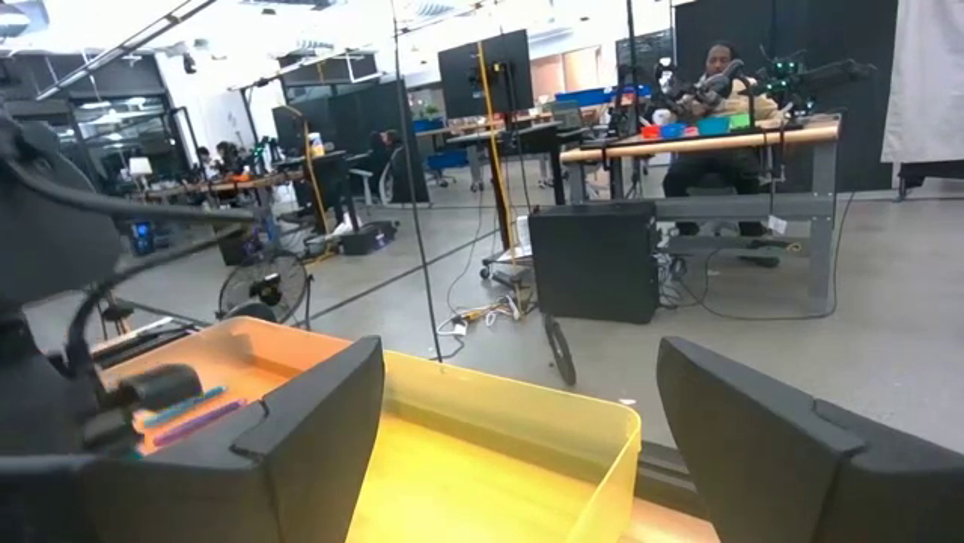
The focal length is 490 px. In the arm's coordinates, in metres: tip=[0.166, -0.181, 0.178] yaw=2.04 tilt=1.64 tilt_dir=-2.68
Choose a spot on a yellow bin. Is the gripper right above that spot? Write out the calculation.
Yellow bin: pixel (497, 438)
Spot straight below the gripper: below the image
Error right in the image: about -0.018 m
Error up in the image: about 0.234 m
Image right, in the arm's axes = (cos(yaw), sin(yaw)) = (cos(2.04), sin(2.04)) = (-0.452, 0.892)
Image up, in the arm's axes = (-sin(yaw), cos(yaw)) = (-0.892, -0.452)
Move = error right * image right + error up * image up = -0.018 * (-0.452, 0.892) + 0.234 * (-0.892, -0.452) = (-0.201, -0.122) m
Goal = tip + move = (0.166, -0.181) + (-0.201, -0.122) = (-0.035, -0.303) m
Length of the move = sqrt((-0.201)^2 + (-0.122)^2) = 0.235 m
Lined up (within 0.02 m)? 0.235 >= 0.02, so no
